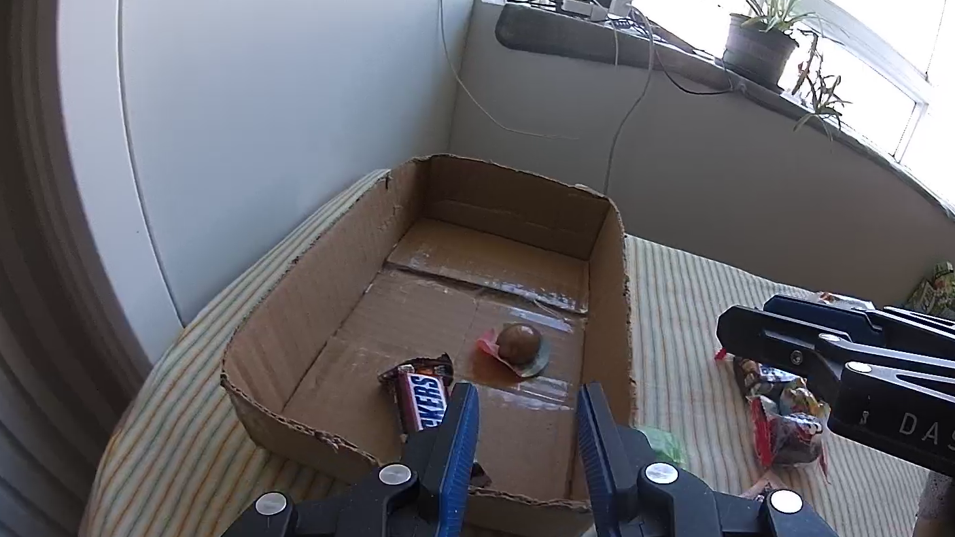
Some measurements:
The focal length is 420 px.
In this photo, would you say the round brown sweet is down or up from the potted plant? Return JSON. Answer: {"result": "down"}
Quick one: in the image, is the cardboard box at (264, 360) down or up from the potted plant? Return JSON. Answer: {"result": "down"}
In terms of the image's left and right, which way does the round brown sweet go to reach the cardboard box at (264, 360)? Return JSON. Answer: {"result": "left"}
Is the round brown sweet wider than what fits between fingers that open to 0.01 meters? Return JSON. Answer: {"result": true}
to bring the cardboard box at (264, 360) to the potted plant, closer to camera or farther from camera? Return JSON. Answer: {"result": "farther"}
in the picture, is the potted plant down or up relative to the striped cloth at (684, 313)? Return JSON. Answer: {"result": "up"}
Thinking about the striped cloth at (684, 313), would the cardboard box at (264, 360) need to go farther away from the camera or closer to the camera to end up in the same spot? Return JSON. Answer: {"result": "farther"}
